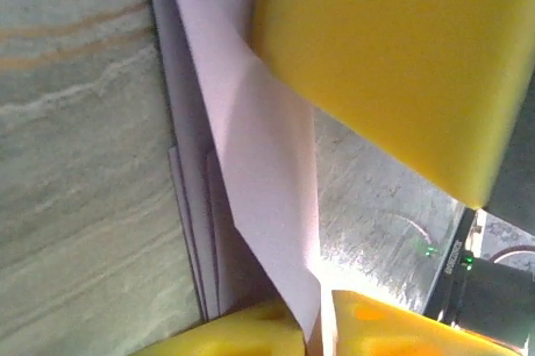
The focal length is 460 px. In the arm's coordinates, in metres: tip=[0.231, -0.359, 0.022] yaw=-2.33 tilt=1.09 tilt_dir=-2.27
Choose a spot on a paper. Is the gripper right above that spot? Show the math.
Paper: at (248, 40)
Where the gripper would land: (263, 295)
Gap right in the image ≈ -0.003 m
Gap up in the image ≈ 0.056 m
Image right, in the arm's axes = (cos(yaw), sin(yaw)) = (cos(-2.33), sin(-2.33)) = (-0.688, -0.725)
Image up, in the arm's axes = (-sin(yaw), cos(yaw)) = (0.725, -0.688)
Move = gap right × image right + gap up × image up = -0.003 × (-0.688, -0.725) + 0.056 × (0.725, -0.688) = (0.043, -0.036) m
Target = tip + move = (0.231, -0.359) + (0.043, -0.036) = (0.274, -0.395) m
Distance to move = √(0.043² + (-0.036)²) = 0.056 m
Lined up (within 0.02 m)? 0.056 ≥ 0.02, so no
